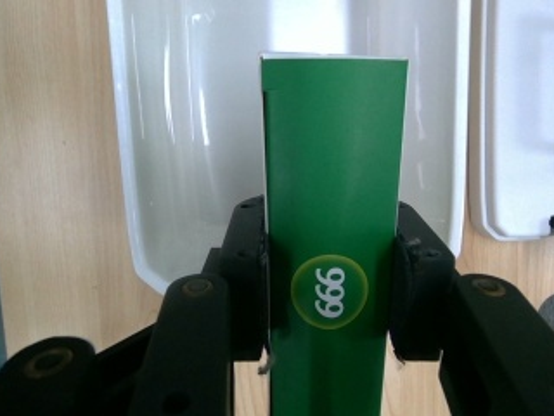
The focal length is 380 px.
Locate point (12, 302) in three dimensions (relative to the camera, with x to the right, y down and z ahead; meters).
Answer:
(-0.223, 0.080, 0.324)

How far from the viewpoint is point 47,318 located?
328mm

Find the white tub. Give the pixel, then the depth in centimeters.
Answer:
[175, 130], 30.8 centimeters

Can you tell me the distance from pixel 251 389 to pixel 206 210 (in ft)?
0.562

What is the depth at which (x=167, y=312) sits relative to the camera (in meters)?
0.066

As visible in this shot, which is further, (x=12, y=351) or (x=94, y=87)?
(x=12, y=351)

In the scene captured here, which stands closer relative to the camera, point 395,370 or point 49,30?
point 49,30

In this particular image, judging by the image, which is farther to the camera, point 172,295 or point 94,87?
point 94,87

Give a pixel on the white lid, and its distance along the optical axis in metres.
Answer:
[530, 111], 0.296 metres

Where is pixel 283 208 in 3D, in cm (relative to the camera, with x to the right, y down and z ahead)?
(0.1, 0.0, 8.3)

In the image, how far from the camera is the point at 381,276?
0.284 ft

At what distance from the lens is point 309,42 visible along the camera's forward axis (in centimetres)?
30.5

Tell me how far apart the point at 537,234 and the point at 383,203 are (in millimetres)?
306

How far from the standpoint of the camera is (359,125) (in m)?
0.078

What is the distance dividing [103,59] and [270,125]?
0.279 metres

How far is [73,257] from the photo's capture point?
1.056ft

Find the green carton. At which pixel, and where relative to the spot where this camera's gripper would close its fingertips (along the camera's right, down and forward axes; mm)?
[331, 215], offset (-1, -5, -30)

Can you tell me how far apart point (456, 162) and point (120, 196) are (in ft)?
0.838

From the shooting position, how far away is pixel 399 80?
75mm

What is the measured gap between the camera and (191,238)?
324mm
